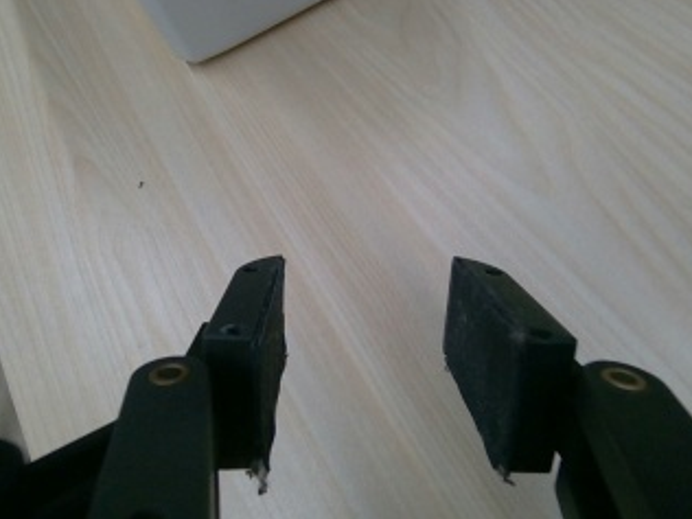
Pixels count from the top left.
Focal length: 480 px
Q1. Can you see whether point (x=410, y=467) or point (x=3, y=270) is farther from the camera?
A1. Point (x=3, y=270).

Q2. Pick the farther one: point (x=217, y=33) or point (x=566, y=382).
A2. Point (x=217, y=33).

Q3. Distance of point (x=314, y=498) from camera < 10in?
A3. Yes.

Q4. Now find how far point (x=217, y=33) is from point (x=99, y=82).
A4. 3.1in.

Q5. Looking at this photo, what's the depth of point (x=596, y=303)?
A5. 7.3in.

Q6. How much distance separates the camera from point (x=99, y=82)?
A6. 9.7in.

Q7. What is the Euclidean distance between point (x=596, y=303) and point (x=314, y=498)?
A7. 5.1in.

